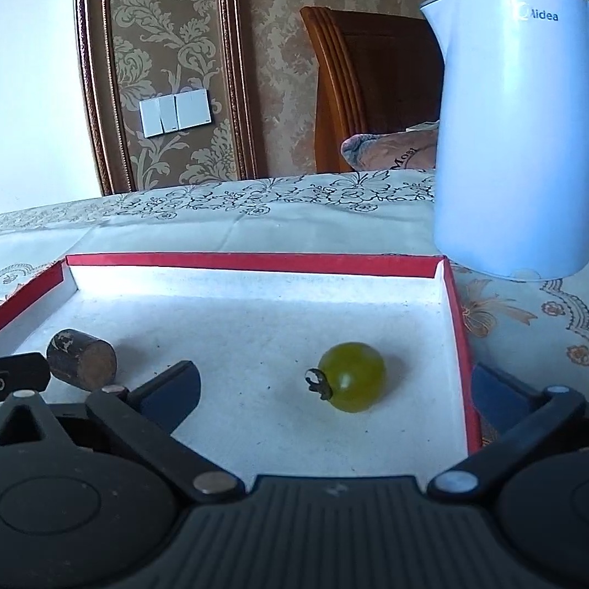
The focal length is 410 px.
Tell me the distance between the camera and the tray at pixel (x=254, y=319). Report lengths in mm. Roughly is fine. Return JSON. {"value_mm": 265}
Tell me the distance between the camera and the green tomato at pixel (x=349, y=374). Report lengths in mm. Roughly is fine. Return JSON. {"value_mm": 179}
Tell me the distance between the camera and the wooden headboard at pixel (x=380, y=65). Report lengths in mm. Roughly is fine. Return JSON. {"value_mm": 1170}
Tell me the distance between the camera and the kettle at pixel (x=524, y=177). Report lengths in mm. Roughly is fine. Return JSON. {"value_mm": 272}
